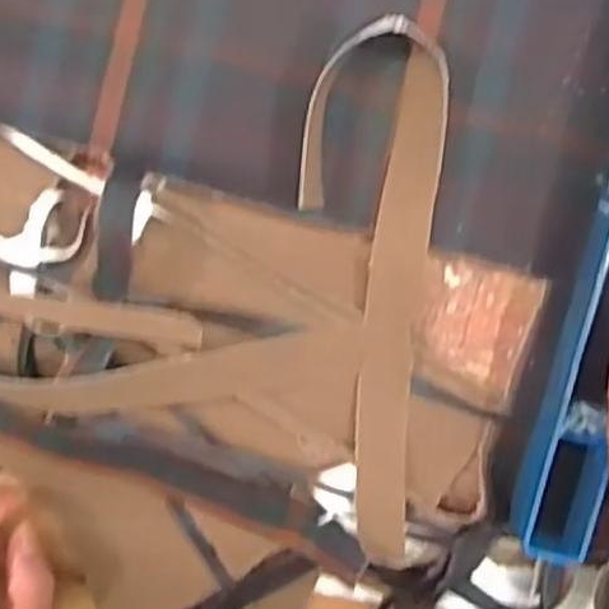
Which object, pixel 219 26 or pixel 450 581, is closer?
pixel 219 26

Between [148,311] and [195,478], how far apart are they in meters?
0.095

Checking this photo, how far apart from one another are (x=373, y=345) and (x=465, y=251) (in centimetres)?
6.3

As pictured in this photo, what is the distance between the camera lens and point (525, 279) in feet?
1.379

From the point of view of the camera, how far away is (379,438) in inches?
16.89

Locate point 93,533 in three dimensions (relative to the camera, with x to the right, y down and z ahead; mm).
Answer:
(-115, 125, 472)

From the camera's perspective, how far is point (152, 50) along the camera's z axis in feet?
1.298

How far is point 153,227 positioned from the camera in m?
0.408

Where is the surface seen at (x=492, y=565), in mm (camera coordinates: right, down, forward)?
(96, 133, 452)

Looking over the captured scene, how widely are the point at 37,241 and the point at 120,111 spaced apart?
0.239 ft

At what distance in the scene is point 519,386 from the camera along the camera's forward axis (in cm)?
43.0

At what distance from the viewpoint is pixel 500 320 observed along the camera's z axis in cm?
42.7

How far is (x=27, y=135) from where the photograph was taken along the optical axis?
0.394 meters

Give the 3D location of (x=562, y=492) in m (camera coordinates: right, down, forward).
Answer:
(0.126, 0.092, 0.433)

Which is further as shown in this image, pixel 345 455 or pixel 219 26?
pixel 345 455

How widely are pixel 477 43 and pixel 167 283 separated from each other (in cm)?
18.5

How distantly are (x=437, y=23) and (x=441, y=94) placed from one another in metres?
0.037

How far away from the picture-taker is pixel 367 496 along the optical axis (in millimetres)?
428

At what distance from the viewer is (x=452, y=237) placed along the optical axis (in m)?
0.414

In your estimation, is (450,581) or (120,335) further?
(450,581)

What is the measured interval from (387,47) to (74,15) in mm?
148
